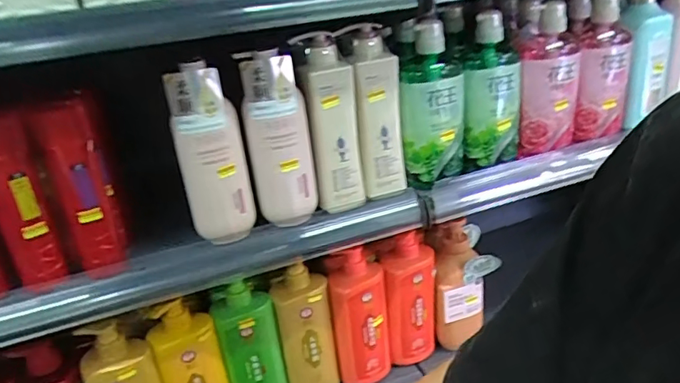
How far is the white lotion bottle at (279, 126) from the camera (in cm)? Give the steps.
Endpoints: (262, 50), (292, 226)
Actual size ≈ 21.5 cm
Size in the image = sqrt((292 - 262)^2 + (226 - 50)^2) = 179 px
Focal length ≈ 520 px
Distance from the camera = focal length * actual size / size in the image = 520 * 21.5 / 179 = 62.5 cm
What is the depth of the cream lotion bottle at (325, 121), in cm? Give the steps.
Endpoints: (316, 31), (351, 209)
Actual size ≈ 23.0 cm
Size in the image = sqrt((351 - 316)^2 + (209 - 31)^2) = 181 px
Distance from the camera = focal length * actual size / size in the image = 520 * 23.0 / 181 = 66.1 cm
